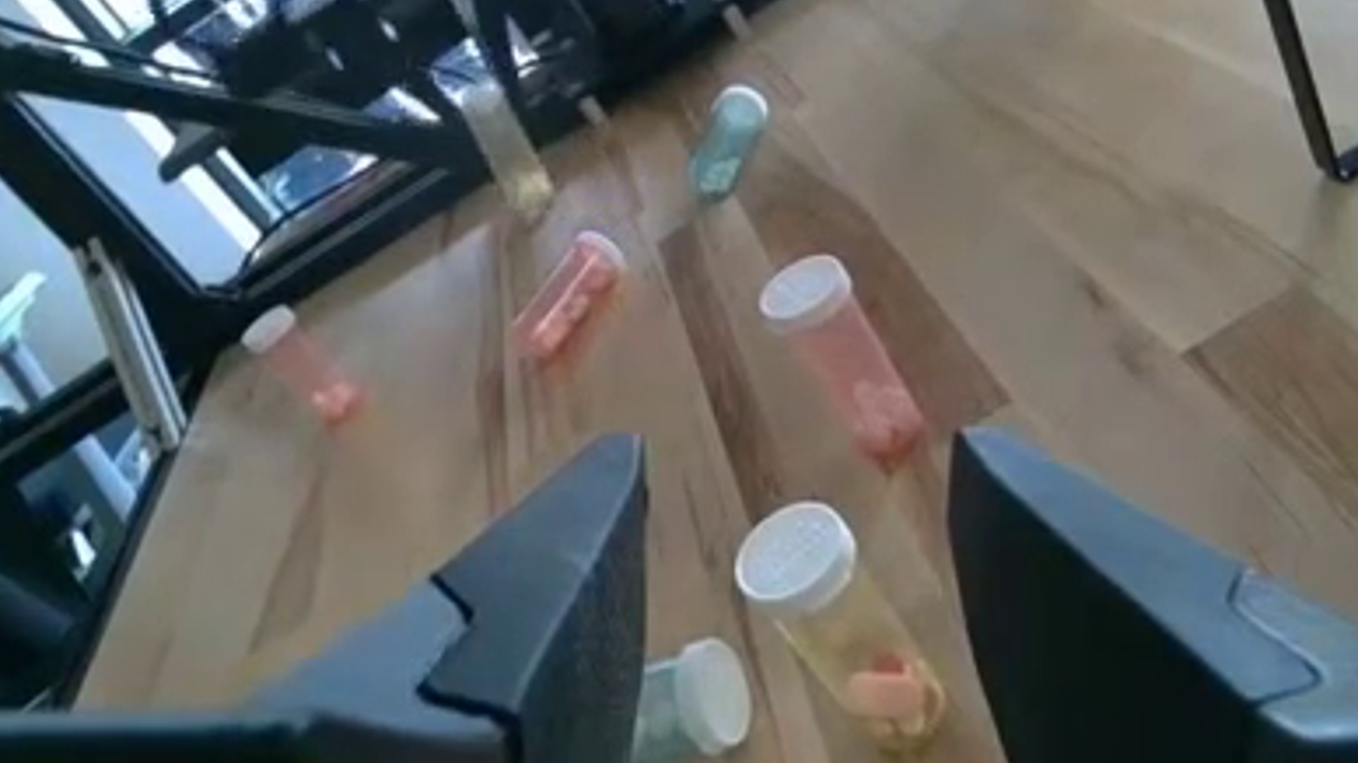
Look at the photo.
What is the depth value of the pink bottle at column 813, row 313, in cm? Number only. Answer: 32.2
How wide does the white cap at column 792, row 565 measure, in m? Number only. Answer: 0.026
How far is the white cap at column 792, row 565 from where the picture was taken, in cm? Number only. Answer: 25.0
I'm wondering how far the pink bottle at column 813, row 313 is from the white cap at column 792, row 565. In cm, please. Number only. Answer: 9.0
